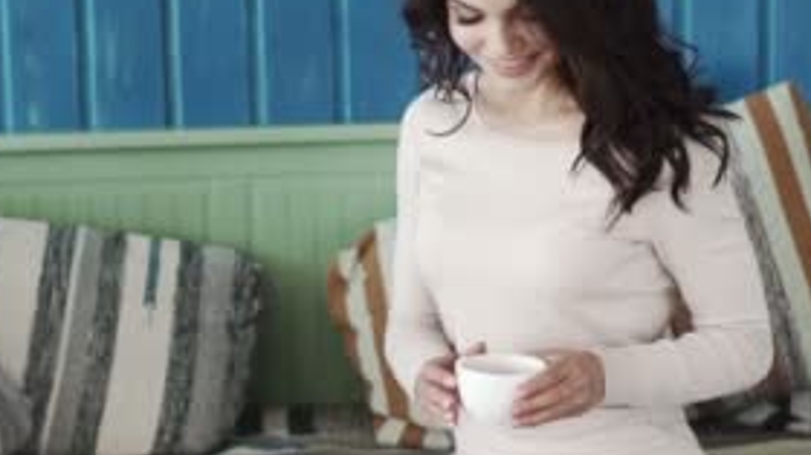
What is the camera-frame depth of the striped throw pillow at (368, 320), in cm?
291.4
